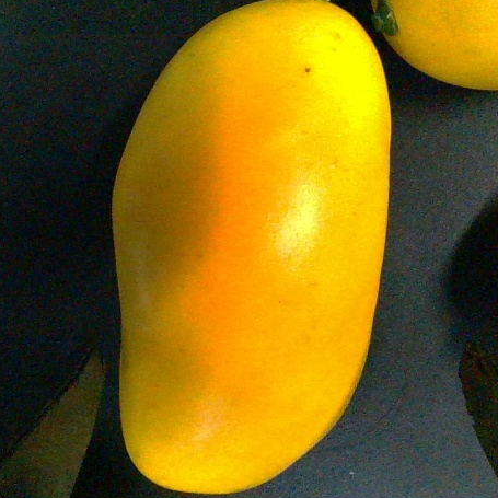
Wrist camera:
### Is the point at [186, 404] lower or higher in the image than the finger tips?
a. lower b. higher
a

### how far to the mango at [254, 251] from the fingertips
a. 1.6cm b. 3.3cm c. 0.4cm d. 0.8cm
b

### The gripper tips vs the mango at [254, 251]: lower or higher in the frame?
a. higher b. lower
b

